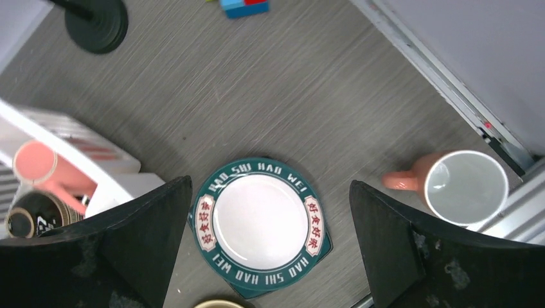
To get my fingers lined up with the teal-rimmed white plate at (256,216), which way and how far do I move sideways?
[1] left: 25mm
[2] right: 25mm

1

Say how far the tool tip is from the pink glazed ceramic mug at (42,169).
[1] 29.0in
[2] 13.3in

2

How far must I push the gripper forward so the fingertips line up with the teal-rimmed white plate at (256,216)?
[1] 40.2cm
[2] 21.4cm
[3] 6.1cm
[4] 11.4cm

4

